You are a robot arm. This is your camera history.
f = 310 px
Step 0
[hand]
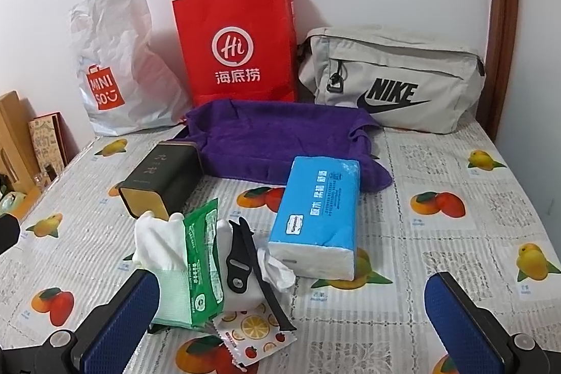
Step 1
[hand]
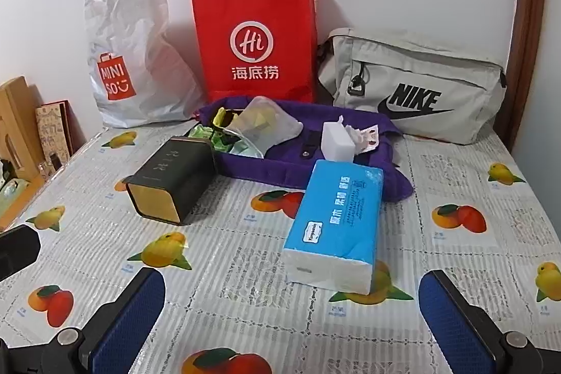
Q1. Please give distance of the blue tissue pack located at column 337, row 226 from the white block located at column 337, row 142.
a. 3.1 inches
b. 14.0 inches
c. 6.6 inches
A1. c

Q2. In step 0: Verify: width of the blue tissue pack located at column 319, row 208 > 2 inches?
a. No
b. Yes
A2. b

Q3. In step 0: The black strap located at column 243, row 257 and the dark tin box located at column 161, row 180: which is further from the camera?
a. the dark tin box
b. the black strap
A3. a

